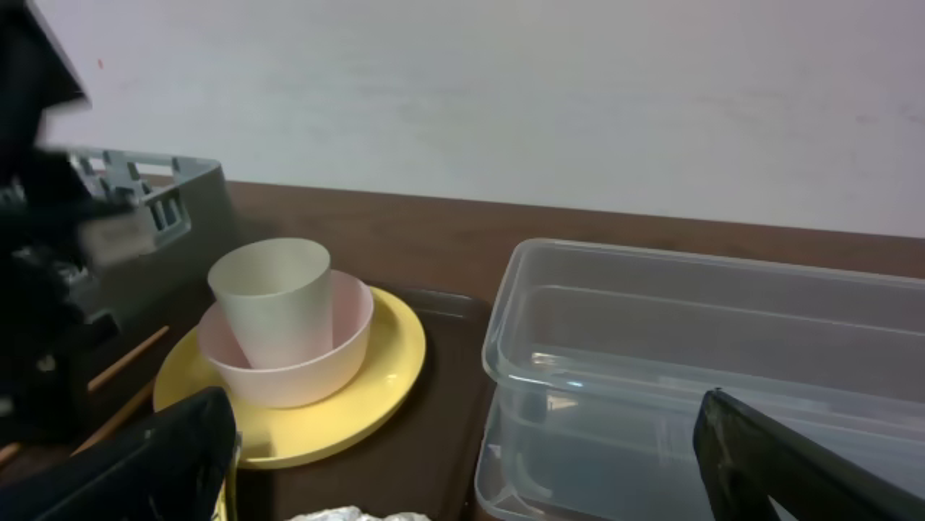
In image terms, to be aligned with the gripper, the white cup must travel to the right.
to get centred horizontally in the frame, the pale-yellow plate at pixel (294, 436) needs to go right.
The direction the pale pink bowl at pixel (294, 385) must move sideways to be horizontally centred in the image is right.
